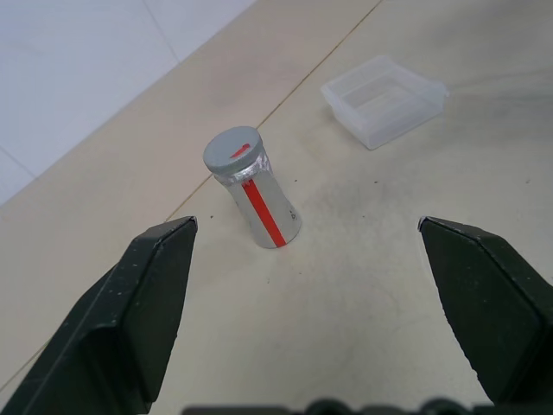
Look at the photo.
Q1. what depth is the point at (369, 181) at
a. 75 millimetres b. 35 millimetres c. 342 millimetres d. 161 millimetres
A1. c

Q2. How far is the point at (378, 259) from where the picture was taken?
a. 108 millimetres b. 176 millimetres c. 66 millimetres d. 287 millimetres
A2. d

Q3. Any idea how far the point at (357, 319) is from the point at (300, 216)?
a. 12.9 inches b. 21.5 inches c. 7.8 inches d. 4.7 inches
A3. d

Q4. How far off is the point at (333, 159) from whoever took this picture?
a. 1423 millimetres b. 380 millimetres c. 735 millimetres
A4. b

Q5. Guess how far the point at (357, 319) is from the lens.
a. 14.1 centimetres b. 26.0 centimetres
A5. b

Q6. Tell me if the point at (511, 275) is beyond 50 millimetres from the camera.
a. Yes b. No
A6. a

